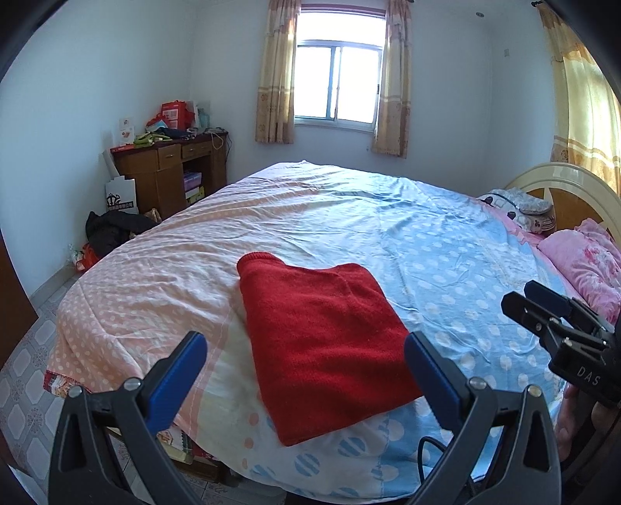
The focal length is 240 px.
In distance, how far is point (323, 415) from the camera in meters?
0.190

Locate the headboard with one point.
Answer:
[559, 182]

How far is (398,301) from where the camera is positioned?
0.378m

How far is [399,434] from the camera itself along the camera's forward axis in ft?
0.660

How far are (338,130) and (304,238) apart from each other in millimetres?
2028

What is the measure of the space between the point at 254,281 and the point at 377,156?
7.410 ft

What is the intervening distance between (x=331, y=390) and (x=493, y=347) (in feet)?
0.970

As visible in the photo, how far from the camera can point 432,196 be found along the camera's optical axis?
1.125 metres

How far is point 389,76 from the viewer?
1609mm

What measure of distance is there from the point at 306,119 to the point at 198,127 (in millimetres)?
1145

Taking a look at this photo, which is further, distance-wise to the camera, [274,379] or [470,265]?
[470,265]

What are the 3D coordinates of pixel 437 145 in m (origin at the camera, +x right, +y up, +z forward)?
(1.351, 1.191, 1.882)

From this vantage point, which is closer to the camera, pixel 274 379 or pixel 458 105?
pixel 274 379

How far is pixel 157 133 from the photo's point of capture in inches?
54.15

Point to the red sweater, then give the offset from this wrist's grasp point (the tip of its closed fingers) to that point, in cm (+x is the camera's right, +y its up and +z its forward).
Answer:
(322, 346), offset (2.2, -5.3, 11.7)

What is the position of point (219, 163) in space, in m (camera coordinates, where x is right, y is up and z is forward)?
(-0.885, 1.064, 2.233)

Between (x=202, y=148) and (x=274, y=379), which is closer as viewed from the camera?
(x=274, y=379)

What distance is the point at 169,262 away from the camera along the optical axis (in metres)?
0.409

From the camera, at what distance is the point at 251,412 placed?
0.218 metres
